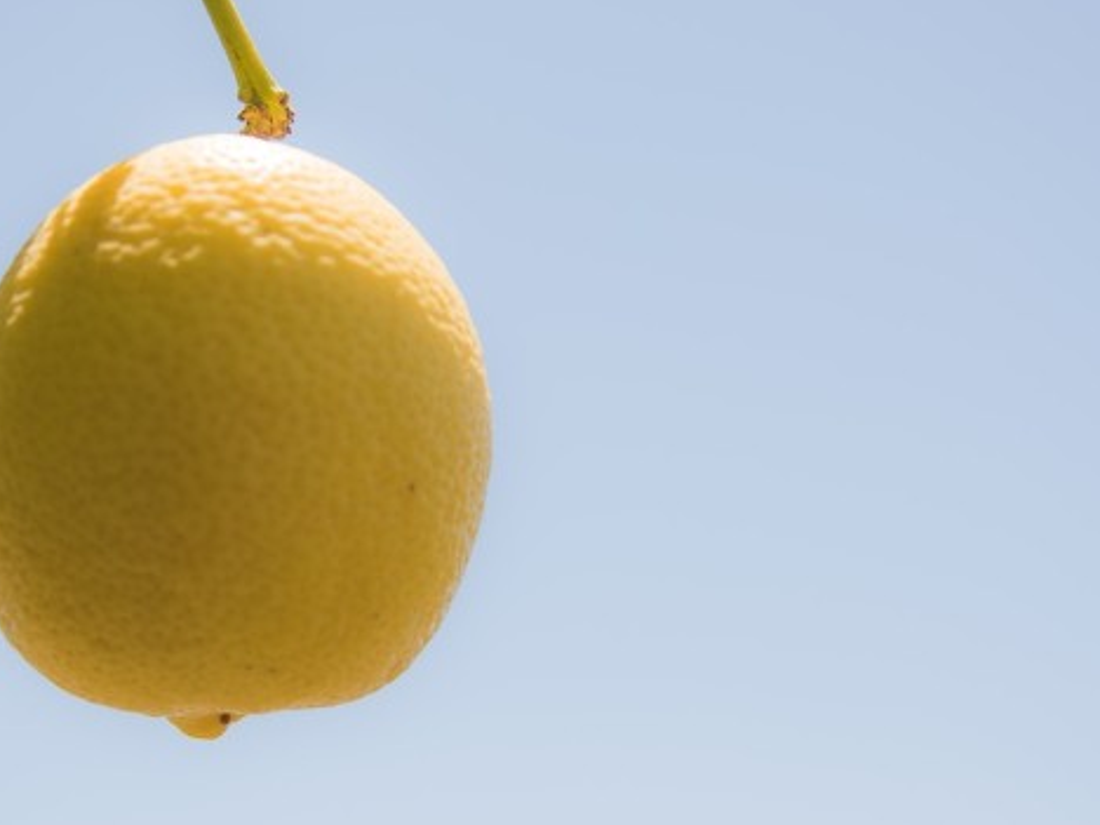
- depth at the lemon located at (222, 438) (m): 0.333
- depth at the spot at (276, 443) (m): 0.334
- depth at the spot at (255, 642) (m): 0.344
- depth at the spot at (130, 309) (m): 0.337
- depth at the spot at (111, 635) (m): 0.346
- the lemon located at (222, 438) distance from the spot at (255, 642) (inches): 1.2
